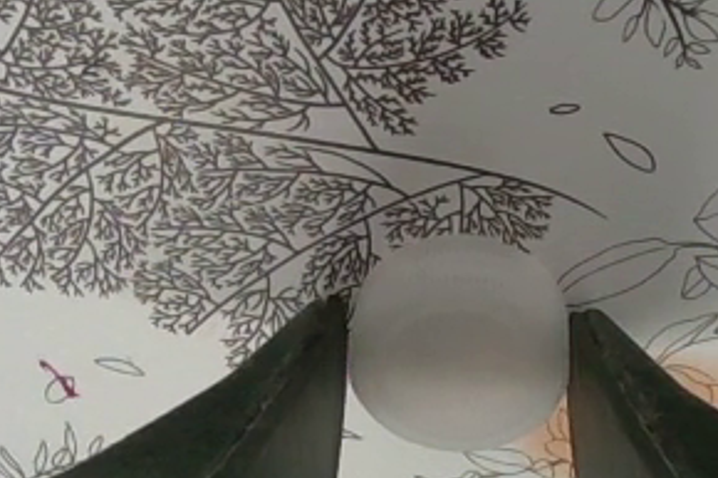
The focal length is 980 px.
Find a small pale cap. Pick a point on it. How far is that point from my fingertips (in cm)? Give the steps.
Where the fingertips would meet: at (453, 327), depth ≈ 14.9 cm
Small pale cap: at (456, 345), depth ≈ 13.7 cm
Ahead = object depth - fingertip depth = 13.7 - 14.9 = -1.2 cm
Right of the fingertips ≈ 0.1 cm
Down from the fingertips ≈ 0.1 cm
Total distance = √(ahead² + right² + down²) = √((-1.2)² + 0.1² + 0.1²) = 1.2 cm
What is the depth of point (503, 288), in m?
0.137
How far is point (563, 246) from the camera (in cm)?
14.2
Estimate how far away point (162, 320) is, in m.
0.152
